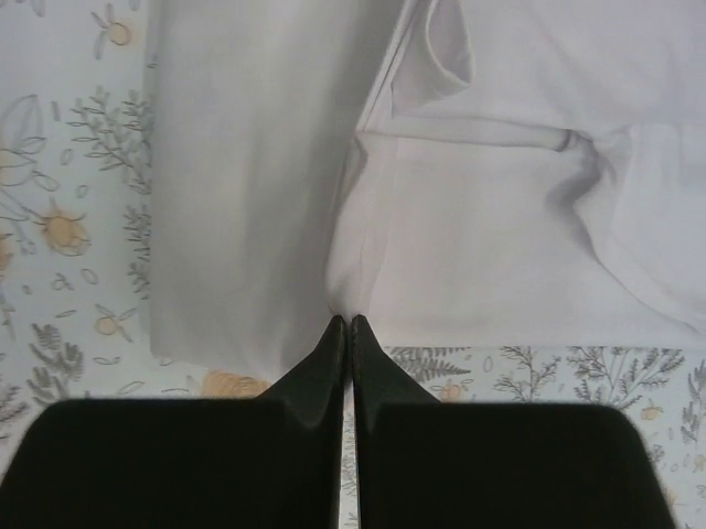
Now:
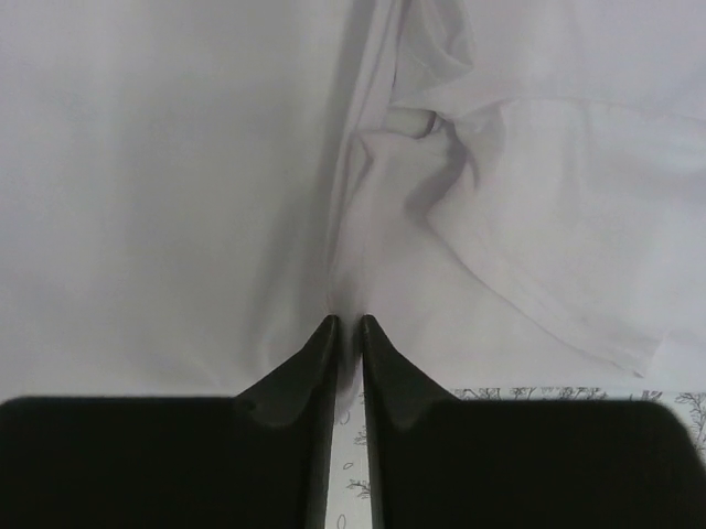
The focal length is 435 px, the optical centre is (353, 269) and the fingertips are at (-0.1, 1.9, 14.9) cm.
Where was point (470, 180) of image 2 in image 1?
[608, 181]
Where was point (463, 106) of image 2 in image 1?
[600, 127]
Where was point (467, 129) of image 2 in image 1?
[604, 144]
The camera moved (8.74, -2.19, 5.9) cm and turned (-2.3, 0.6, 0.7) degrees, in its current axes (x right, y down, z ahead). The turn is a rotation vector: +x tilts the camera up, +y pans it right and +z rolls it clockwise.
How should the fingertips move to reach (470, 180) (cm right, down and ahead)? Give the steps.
Match in image 1: (608, 181)
Lens distortion: small
Corrected for the turn = (608, 181) rotated by (2.3, -0.6, -0.7) degrees = (603, 160)
Disparity in x = 603 - 470 = 133 px
Pixels from centre = 603 - 353 = 250 px
Depth = (focal length × move right - pixels from centre × move ahead) / disparity = (435 × 8.74 - 250 × 5.9) / 133 = (3801.9 - 1475) / 133 = 2326.9 / 133 = 17.5 cm
Right of the camera = (x - centre x) × depth / focal length = (470 - 353) × 17.5 / 435 = 4.7 cm
Down from the camera = (y - centre y) × depth / focal length = (180 - 269) × 17.5 / 435 = -3.6 cm
From the fingertips = (right, down, depth) - fingertips = (4.7, -3.6, 17.5) - (-0.1, 1.9, 14.9) = (4.8, -5.5, 2.6) cm
Between the fingers? no
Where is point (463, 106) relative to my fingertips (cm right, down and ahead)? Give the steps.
Match in image 1: (600, 127)
Lens distortion: small
Corrected for the turn = (600, 127) rotated by (2.3, -0.6, -0.7) degrees = (596, 105)
Disparity in x = 596 - 463 = 133 px
Pixels from centre = 596 - 353 = 243 px
Depth = (focal length × move right - pixels from centre × move ahead) / disparity = (435 × 8.74 - 243 × 5.9) / 133 = (3801.9 - 1433.7) / 133 = 2368.2 / 133 = 17.8 cm
Right of the camera = (x - centre x) × depth / focal length = (463 - 353) × 17.8 / 435 = 4.5 cm
Down from the camera = (y - centre y) × depth / focal length = (106 - 269) × 17.8 / 435 = -6.7 cm
From the fingertips = (right, down, depth) - fingertips = (4.5, -6.7, 17.8) - (-0.1, 1.9, 14.9) = (4.6, -8.6, 2.9) cm
Between the fingers? no
